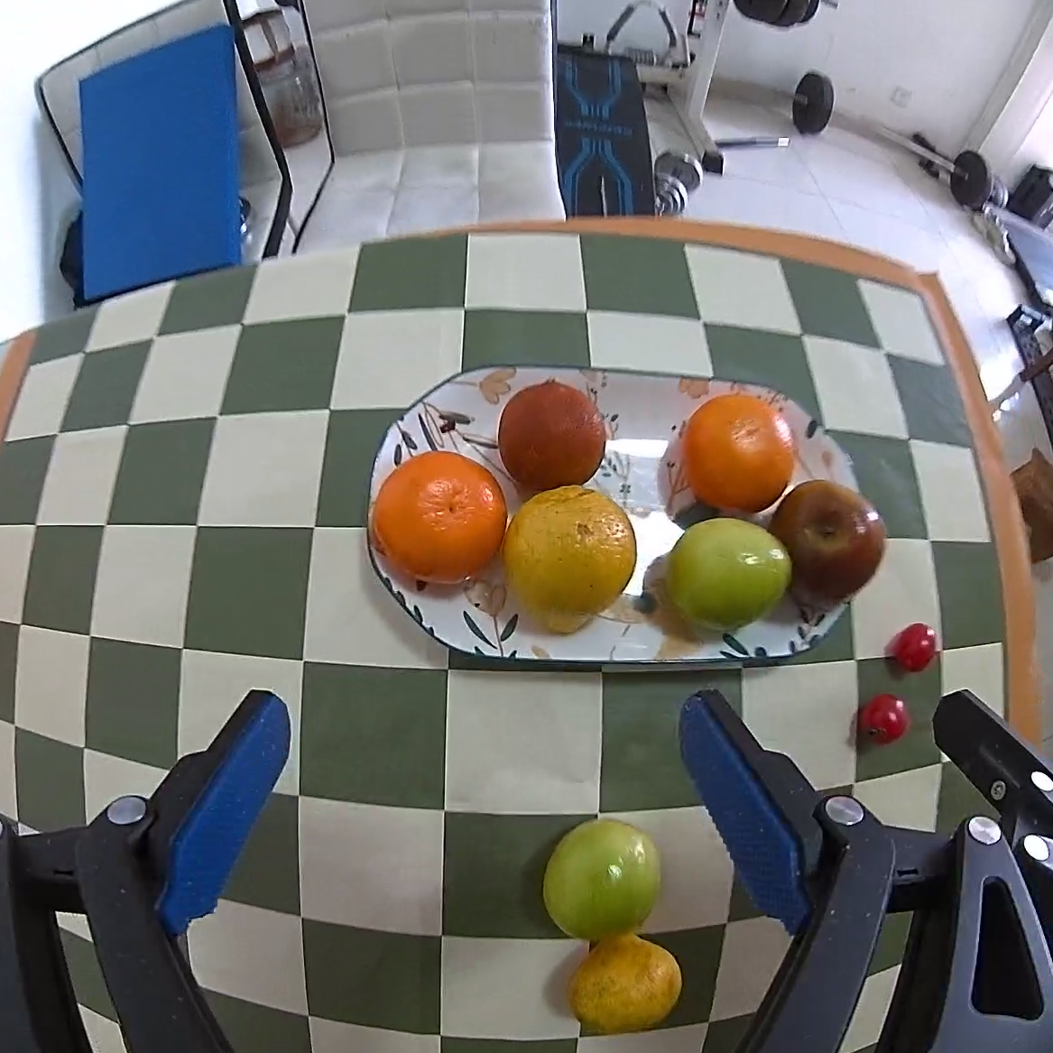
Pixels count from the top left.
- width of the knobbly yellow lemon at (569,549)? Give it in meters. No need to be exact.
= 0.06
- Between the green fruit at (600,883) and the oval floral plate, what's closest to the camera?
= green fruit
